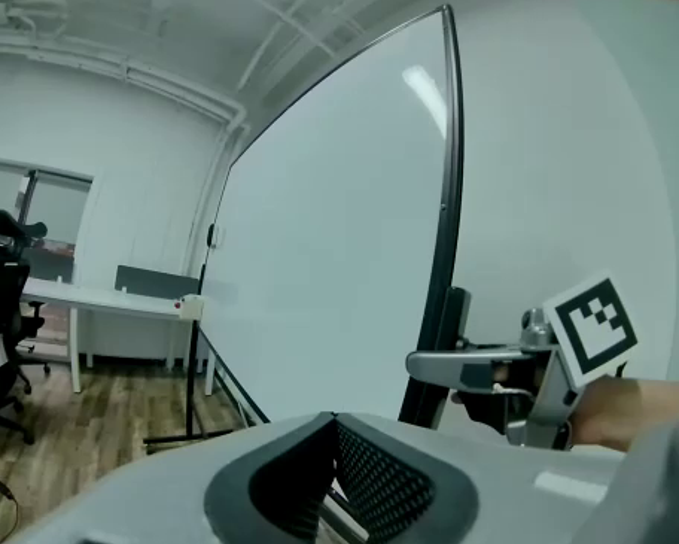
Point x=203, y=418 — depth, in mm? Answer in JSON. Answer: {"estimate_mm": 1369}
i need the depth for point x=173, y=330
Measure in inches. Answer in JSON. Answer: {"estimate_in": 78.3}
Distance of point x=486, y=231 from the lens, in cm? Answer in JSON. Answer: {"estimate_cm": 68.6}
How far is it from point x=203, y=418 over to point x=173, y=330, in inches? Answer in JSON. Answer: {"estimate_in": 42.1}
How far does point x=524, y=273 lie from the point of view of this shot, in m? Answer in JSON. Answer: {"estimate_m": 0.574}
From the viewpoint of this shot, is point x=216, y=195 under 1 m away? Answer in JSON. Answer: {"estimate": false}
